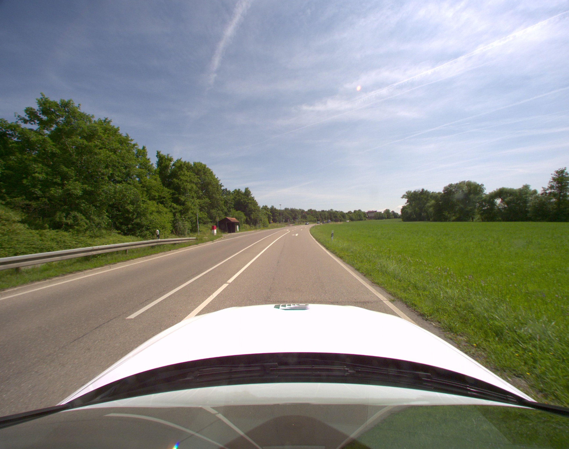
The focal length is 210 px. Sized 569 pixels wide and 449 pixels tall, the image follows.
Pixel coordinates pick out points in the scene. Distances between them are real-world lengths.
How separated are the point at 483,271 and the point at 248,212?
61147mm

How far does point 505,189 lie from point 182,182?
328 feet

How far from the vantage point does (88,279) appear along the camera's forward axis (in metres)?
6.20

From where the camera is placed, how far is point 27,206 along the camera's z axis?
1590cm

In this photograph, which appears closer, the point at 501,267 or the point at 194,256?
the point at 501,267

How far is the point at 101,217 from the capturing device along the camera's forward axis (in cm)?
1396

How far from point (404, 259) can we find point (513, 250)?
17.4 ft

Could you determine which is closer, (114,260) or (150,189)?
(114,260)

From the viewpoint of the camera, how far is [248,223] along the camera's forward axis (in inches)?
2508

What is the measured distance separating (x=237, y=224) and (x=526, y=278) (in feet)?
159

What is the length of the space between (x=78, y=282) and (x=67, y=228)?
9.35 metres

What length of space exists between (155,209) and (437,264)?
2367cm

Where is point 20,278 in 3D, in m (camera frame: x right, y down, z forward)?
(-6.99, 1.43, 5.54)

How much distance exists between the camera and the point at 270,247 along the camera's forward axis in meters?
13.6

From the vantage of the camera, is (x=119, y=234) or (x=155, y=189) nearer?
(x=119, y=234)

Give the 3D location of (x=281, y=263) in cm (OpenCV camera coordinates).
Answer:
(-27, 150, 807)

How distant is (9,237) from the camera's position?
8980 millimetres

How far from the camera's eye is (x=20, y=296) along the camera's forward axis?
4768 millimetres

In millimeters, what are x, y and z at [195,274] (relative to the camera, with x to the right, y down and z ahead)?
(-2862, 1562, 6540)

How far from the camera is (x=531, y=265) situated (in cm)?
576

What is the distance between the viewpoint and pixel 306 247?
13.3 m

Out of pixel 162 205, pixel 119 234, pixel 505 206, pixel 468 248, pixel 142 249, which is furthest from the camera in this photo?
pixel 505 206

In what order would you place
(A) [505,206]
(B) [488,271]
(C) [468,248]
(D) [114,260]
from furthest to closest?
(A) [505,206], (C) [468,248], (D) [114,260], (B) [488,271]
